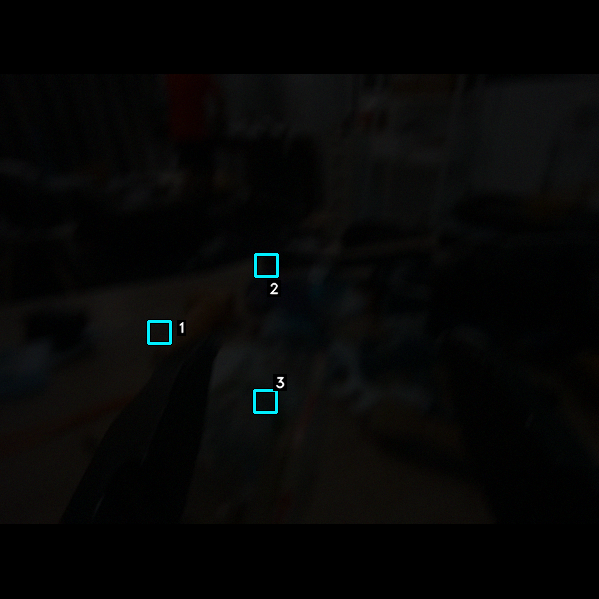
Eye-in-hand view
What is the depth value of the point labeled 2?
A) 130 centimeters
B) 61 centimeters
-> B
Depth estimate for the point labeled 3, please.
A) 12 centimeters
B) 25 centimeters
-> B
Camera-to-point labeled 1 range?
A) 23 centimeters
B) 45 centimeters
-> B
